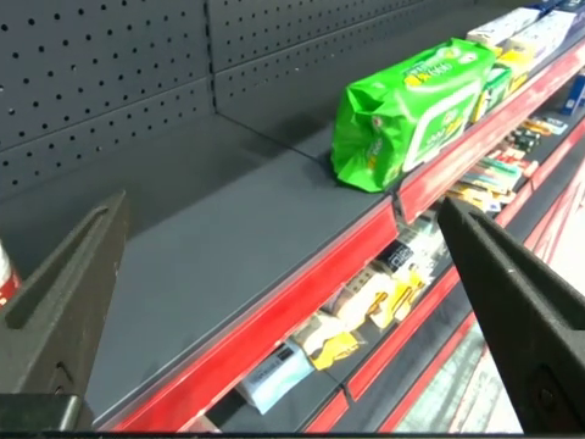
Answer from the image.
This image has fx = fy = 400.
At full length, the green wipes pack measures close to 21.9cm.
The distance from the camera to the grey shelf board comes out to 38.0cm.
